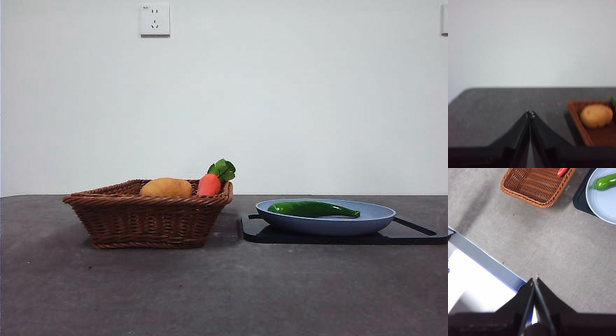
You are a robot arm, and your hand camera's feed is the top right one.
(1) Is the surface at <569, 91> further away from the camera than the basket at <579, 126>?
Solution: Yes.
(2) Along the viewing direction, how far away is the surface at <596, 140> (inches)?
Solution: 15.8 inches.
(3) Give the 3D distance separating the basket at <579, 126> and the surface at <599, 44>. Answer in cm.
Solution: 50.2 centimetres.
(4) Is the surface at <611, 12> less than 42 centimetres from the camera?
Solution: No.
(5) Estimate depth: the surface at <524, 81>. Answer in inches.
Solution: 30.7 inches.
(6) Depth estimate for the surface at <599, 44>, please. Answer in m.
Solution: 0.736 metres.
